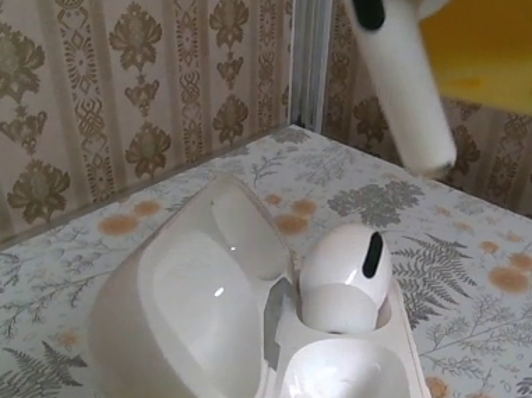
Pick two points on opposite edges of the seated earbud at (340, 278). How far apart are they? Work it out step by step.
True size ≈ 1.5 cm
Edges: (299, 278), (390, 278)
Apparent size = 390 − 299 = 91 px
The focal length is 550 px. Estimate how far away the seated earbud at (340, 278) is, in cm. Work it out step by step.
Distance = focal length × true size / apparent size = 550 × 1.5 / 91 = 9.1 cm
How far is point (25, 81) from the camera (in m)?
0.52
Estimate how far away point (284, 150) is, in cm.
75.3
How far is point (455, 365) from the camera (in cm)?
45.2
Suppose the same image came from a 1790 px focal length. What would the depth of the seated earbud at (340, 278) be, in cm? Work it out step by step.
Distance = focal length × true size / apparent size = 1790 × 1.5 / 91 = 29.5 cm
